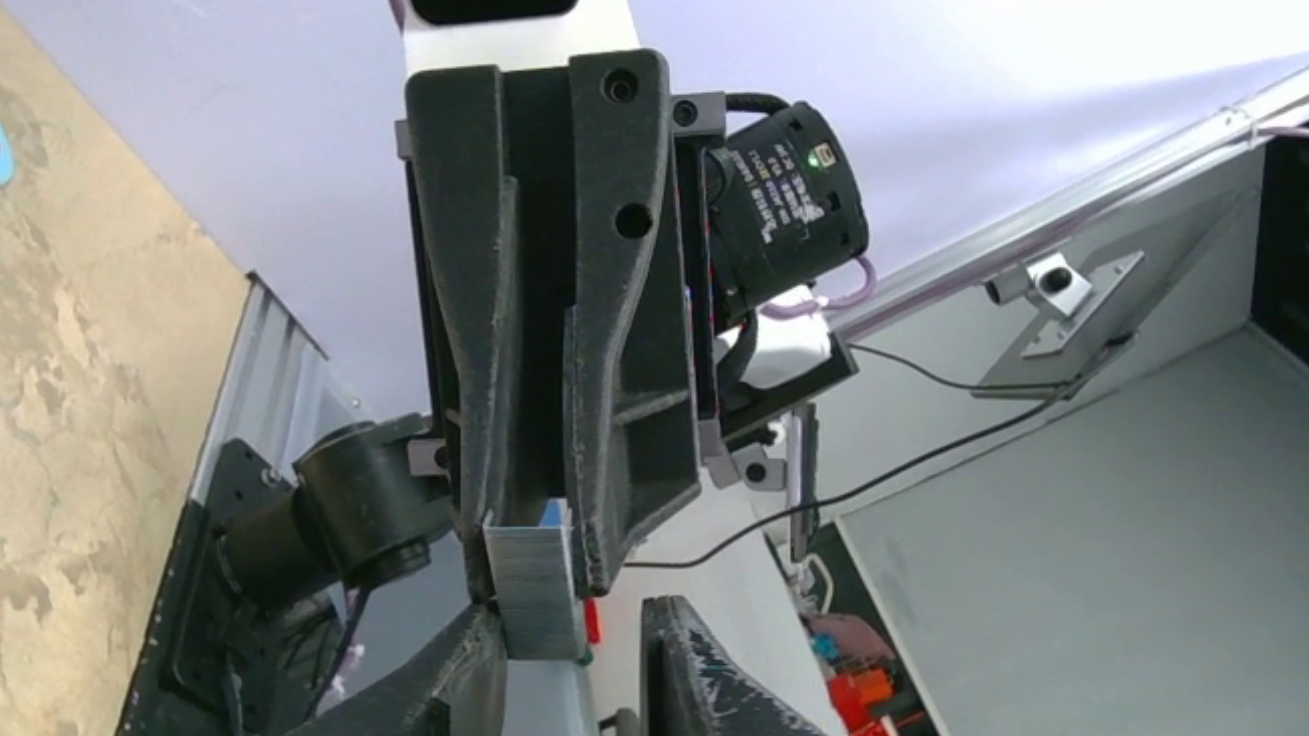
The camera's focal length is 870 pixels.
Point to a staple strip. Not visible? Then just say unknown. -> x=537, y=588
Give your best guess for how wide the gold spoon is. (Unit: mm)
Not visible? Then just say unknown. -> unknown
